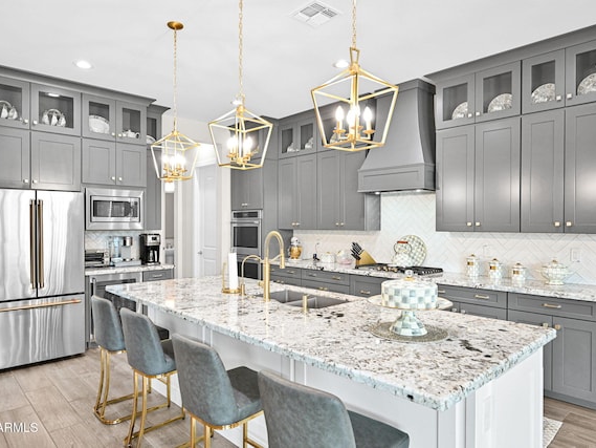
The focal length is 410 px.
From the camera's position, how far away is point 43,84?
4231mm

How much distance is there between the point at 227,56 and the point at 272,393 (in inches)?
122

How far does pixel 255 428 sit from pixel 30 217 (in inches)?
120

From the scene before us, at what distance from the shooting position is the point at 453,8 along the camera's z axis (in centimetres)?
282

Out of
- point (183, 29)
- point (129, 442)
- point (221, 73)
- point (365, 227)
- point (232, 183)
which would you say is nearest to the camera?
point (129, 442)

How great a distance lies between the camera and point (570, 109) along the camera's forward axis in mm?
3274

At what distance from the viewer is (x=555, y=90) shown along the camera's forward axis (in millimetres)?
3362

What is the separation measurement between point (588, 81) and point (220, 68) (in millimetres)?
3129

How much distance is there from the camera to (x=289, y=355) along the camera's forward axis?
63.8 inches

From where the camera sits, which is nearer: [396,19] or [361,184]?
[396,19]

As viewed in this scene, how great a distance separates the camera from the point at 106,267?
187 inches

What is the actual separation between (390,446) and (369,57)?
10.4 feet

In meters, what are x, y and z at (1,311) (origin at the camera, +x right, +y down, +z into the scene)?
(-2.75, 0.81, 3.81)

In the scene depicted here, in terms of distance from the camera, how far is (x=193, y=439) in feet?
6.94

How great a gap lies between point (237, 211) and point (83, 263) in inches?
94.4

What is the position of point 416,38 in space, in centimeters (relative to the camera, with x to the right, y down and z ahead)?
(94, -147, 326)

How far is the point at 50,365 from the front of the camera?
405 centimetres

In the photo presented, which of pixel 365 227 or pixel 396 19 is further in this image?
pixel 365 227

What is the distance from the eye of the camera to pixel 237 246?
20.2 feet

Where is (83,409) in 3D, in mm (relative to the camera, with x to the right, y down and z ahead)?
(-1606, 1387, 3074)

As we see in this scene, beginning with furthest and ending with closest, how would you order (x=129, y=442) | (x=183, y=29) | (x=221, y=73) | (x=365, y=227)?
(x=365, y=227) → (x=221, y=73) → (x=183, y=29) → (x=129, y=442)

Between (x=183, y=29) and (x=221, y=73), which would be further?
(x=221, y=73)

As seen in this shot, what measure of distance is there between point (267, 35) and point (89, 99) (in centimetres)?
246
